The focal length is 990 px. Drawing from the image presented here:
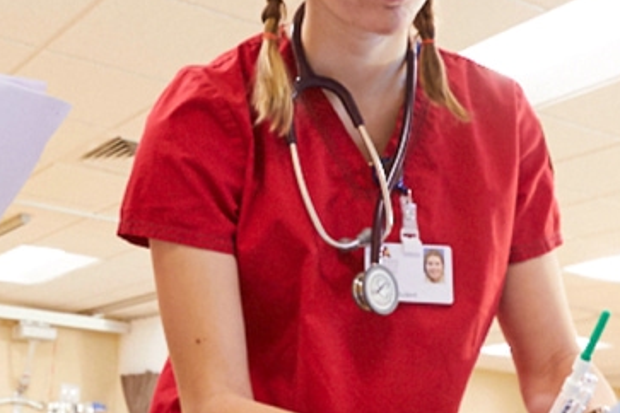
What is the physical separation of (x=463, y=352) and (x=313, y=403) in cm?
19

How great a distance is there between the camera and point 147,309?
8.59 meters

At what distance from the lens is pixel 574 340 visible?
120cm

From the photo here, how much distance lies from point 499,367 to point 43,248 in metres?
5.36

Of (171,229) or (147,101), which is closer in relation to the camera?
(171,229)

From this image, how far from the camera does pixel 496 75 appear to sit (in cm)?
126

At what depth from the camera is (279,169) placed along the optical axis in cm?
110

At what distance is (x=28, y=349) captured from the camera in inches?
342

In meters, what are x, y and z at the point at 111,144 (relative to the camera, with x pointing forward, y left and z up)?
(4.80, 0.97, 0.31)

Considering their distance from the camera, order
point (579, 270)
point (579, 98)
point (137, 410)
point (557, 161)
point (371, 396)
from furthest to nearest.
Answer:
point (137, 410), point (579, 270), point (557, 161), point (579, 98), point (371, 396)

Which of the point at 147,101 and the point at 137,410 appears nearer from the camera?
the point at 147,101

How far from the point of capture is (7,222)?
20.2 ft

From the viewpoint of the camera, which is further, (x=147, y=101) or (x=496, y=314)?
(x=147, y=101)

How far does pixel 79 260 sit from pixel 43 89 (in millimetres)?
6452

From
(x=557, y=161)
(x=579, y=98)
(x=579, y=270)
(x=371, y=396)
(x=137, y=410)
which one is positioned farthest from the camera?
(x=137, y=410)

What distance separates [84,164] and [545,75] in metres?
2.31

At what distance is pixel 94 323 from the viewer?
896cm

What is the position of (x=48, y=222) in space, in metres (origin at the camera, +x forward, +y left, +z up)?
(6.16, 1.66, -0.10)

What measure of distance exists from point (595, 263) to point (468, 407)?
12.7ft

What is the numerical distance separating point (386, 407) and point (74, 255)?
6.22 m

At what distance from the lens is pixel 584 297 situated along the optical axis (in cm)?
754

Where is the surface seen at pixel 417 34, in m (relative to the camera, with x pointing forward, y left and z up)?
(1.32, -0.13, 0.22)

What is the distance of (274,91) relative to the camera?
3.64 feet
